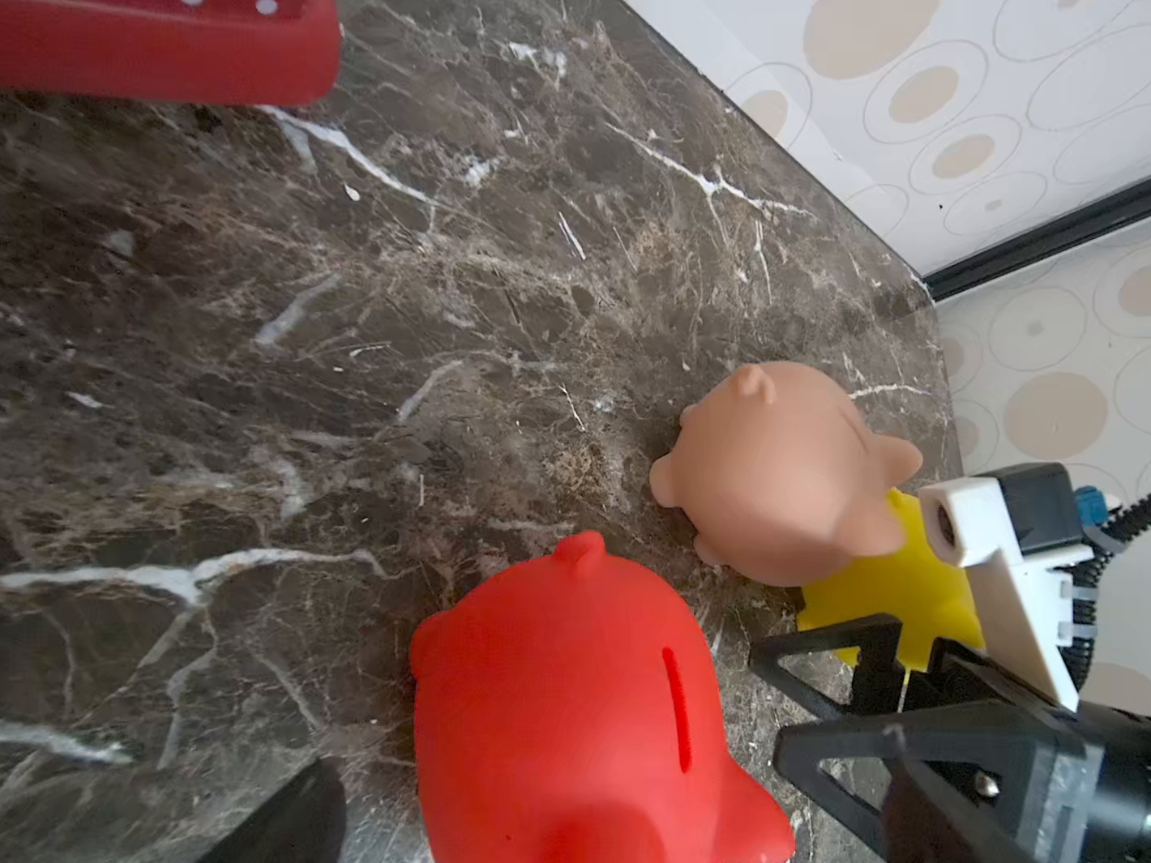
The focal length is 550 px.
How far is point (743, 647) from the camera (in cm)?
34.5
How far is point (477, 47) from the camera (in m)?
0.284
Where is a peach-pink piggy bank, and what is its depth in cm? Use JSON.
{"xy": [777, 473], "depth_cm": 26.8}
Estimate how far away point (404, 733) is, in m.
0.204
